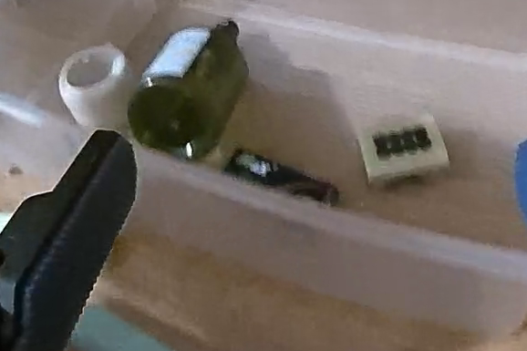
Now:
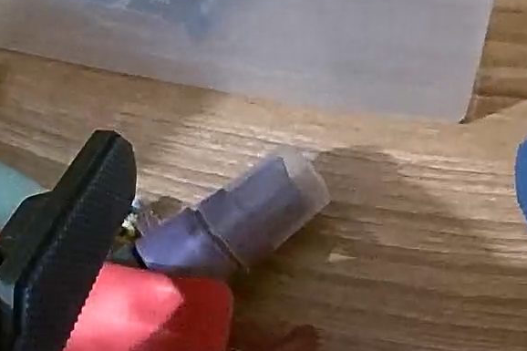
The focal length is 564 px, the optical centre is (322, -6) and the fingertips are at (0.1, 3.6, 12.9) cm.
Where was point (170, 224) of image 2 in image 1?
out of view
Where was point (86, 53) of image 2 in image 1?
[206, 240]
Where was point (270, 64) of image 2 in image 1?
[369, 285]
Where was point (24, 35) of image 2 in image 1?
[147, 211]
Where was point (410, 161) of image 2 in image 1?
out of view
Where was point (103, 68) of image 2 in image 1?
[222, 258]
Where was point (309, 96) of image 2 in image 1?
[398, 309]
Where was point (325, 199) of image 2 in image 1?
out of view
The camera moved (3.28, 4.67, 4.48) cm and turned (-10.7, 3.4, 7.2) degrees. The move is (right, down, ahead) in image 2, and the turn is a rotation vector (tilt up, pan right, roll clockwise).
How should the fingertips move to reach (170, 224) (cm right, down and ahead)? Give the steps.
In image 1: out of view, so can't triangulate
Depth by eye ≈ 12.1 cm
Right of the camera ≈ -3.6 cm
Down from the camera ≈ 5.4 cm
Offset = (right, down, depth) - fingertips = (-3.6, 5.4, 12.1) - (0.1, 3.6, 12.9) = (-3.7, 1.8, -0.8) cm
Between the fingers? maybe
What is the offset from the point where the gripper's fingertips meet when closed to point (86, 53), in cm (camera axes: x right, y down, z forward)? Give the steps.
In image 1: (206, 240)
Lens distortion: too large to triangulate
Depth by eye ≈ 17.4 cm
Right of the camera ≈ -7.8 cm
Down from the camera ≈ 2.0 cm
Offset = (right, down, depth) - fingertips = (-7.8, 2.0, 17.4) - (0.1, 3.6, 12.9) = (-7.9, -1.6, 4.5) cm
Between the fingers? no
